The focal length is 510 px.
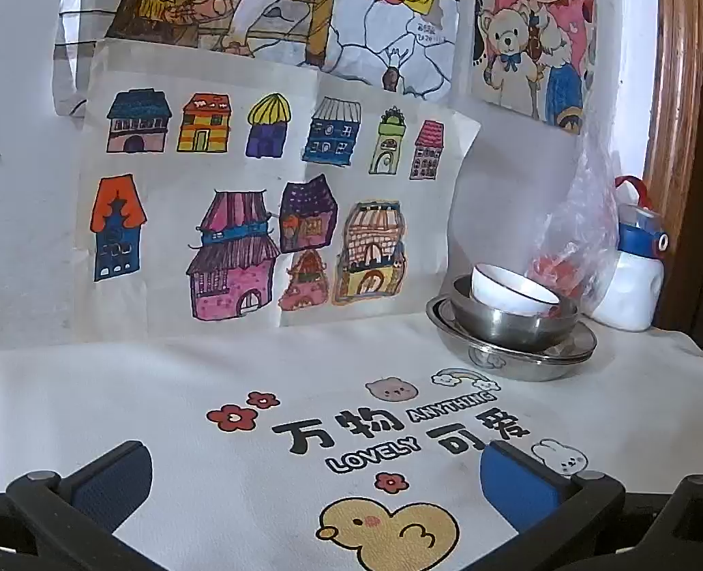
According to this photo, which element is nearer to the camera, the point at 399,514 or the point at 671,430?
the point at 399,514

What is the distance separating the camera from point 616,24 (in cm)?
63.2

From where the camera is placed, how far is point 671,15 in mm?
566

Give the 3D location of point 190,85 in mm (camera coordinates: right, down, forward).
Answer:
(-118, -152, 350)

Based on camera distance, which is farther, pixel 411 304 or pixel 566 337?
pixel 411 304

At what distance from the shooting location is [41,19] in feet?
0.89

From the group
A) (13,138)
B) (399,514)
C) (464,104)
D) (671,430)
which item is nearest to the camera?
(399,514)

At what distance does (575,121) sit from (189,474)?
0.64 m

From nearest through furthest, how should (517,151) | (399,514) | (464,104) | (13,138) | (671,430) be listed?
(399,514) → (13,138) → (671,430) → (464,104) → (517,151)

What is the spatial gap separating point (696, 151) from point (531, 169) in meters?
0.28

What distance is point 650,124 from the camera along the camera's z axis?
24.99 inches

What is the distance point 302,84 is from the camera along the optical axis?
39.8cm

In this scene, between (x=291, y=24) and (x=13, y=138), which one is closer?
(x=13, y=138)

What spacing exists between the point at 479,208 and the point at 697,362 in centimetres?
33.2

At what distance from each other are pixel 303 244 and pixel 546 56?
1.317ft

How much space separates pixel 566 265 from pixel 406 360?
0.28m

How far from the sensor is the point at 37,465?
221 millimetres

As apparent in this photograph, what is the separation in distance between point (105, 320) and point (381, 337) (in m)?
0.24

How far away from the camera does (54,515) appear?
0.228 feet

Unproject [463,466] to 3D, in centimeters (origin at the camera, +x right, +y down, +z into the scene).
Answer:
(6.9, 10.9, 29.1)

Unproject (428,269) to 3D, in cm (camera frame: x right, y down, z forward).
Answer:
(8.1, -1.8, 53.7)

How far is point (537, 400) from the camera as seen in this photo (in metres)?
0.39

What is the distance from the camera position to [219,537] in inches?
8.10
